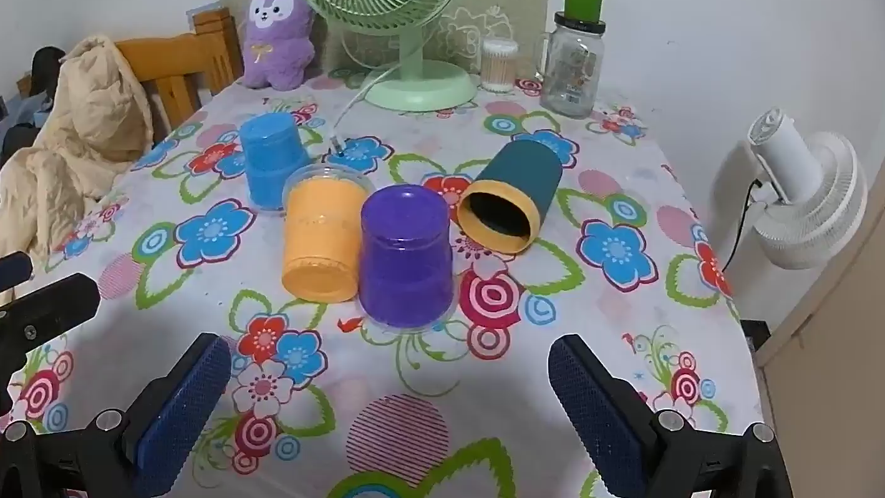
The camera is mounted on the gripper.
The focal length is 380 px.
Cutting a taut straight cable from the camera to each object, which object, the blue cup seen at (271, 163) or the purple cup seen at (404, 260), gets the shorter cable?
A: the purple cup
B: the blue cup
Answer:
A
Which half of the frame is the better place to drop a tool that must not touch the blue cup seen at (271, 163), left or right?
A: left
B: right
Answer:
B
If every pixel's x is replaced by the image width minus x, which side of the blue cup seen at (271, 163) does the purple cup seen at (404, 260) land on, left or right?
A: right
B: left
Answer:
B
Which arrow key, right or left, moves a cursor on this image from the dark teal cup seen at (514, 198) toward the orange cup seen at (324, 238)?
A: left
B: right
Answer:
A
